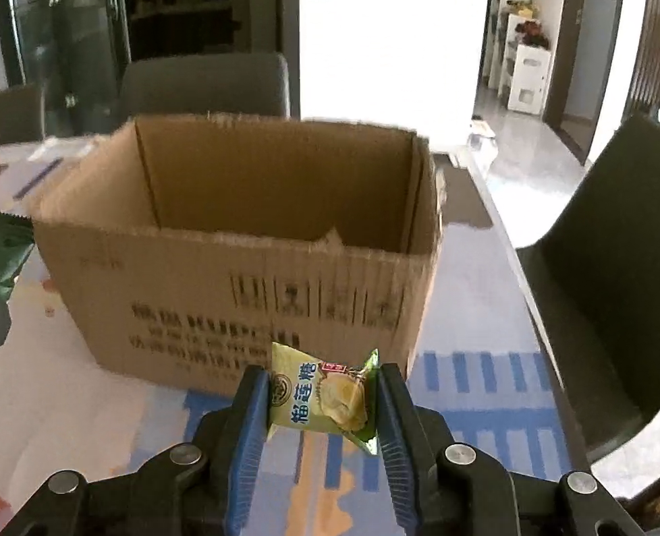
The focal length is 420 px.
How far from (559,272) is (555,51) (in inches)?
116.41

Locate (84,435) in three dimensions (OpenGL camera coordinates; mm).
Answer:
(-177, -123, -247)

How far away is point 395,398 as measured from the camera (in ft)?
0.306

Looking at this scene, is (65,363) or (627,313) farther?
(627,313)

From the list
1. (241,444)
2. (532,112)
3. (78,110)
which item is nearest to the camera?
(241,444)

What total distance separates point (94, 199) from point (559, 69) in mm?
3578

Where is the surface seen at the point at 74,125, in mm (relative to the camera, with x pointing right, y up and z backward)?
(-1202, 674, -1613)

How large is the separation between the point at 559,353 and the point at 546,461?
0.417 meters

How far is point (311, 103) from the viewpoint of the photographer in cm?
135.5

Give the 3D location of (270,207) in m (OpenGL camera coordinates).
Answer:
(-0.049, 0.049, -0.336)

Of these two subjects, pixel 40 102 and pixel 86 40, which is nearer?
pixel 40 102

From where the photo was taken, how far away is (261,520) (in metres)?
0.215

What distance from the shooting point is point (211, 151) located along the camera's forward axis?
0.309 metres

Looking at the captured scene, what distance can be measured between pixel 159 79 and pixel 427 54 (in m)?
0.874

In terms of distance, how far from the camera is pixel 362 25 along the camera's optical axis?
116.4 centimetres

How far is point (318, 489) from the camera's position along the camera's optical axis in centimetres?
23.3

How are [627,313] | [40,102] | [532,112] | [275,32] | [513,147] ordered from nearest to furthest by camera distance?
[627,313] → [40,102] → [275,32] → [513,147] → [532,112]

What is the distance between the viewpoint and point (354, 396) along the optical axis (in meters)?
0.111

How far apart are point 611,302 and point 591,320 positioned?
5.5 cm

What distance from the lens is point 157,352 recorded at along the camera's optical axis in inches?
9.97

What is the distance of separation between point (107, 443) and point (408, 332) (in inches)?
8.66

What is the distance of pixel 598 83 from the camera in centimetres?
241.8

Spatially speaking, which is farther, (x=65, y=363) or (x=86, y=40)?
(x=86, y=40)
